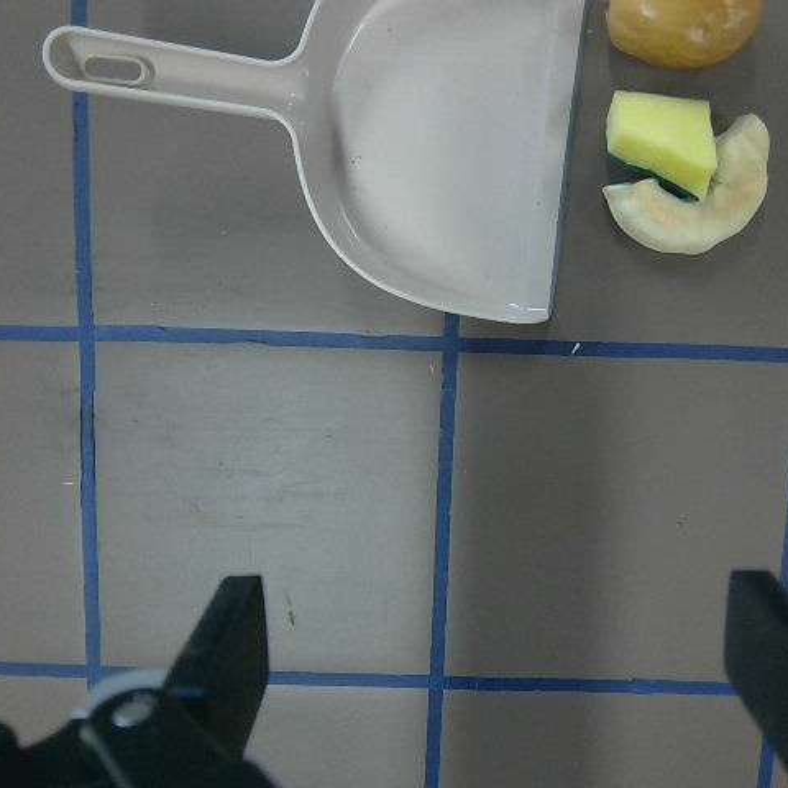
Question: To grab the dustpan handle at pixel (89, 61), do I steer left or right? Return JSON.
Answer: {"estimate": "left"}

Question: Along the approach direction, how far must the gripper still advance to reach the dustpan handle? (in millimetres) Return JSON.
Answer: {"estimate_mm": 284}

